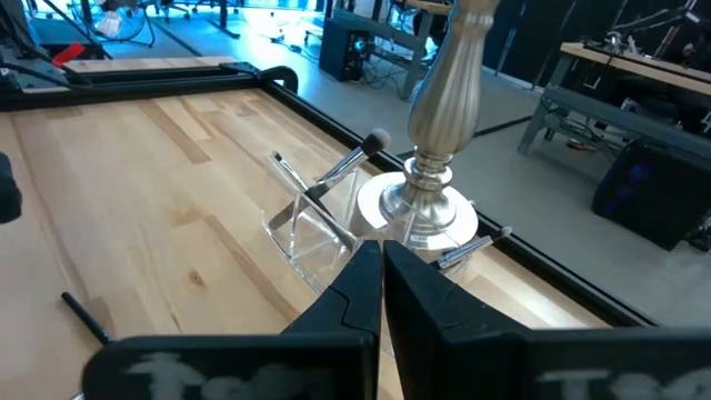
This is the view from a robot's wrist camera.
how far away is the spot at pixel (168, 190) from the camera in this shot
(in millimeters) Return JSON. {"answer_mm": 377}
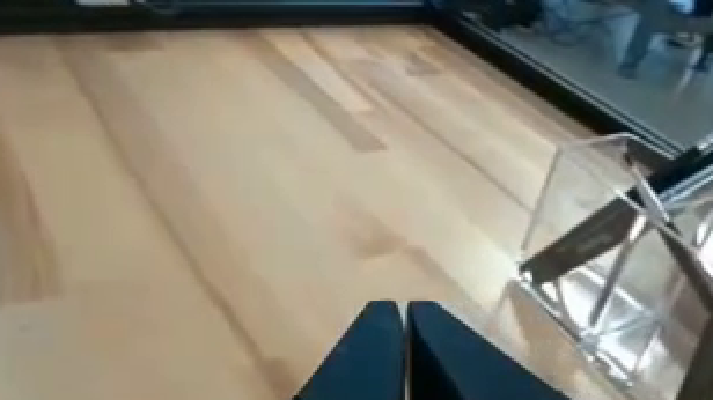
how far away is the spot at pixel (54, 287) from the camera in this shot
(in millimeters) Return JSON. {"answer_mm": 325}
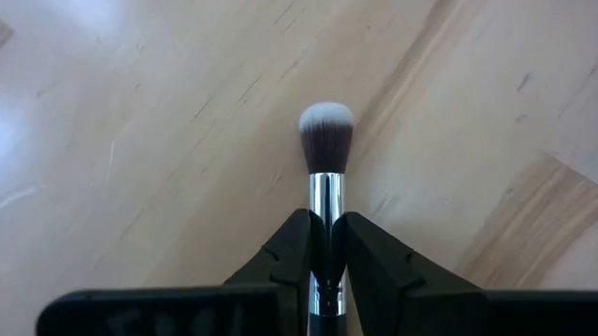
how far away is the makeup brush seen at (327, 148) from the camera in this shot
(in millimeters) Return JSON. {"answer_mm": 91}
